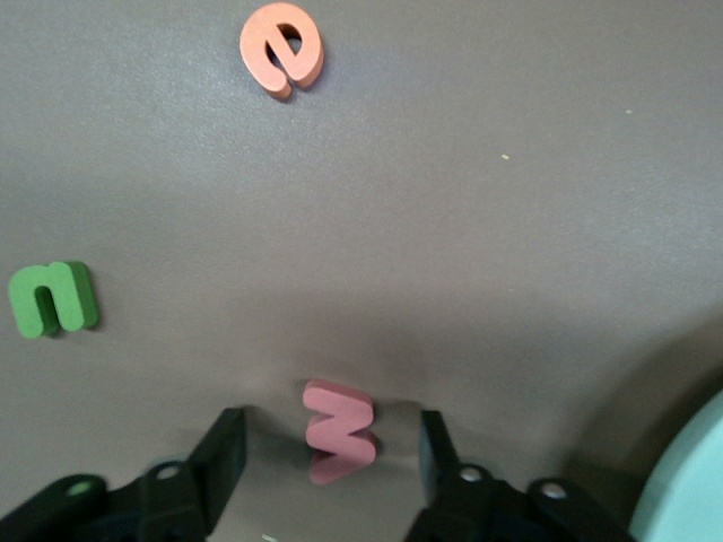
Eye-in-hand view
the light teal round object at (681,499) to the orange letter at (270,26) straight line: 20cm
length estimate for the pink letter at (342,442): 3cm
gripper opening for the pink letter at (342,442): 2cm
